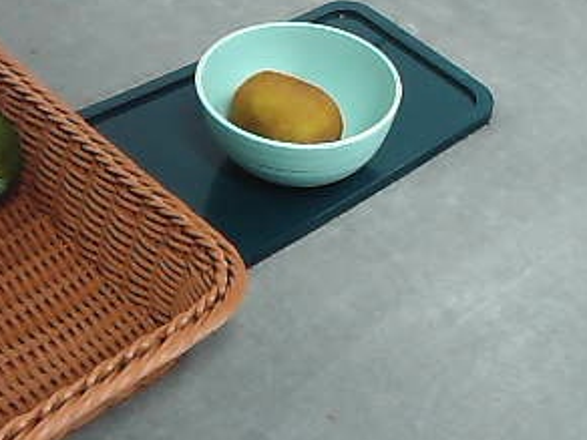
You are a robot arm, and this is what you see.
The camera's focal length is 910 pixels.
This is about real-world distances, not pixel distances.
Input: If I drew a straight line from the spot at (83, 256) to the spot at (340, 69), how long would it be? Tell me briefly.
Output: The distance is about 20.2 cm.
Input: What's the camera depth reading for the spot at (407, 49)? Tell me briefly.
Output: Its depth is about 67.5 cm.
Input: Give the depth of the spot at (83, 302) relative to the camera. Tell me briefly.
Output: Close to 49.1 cm.
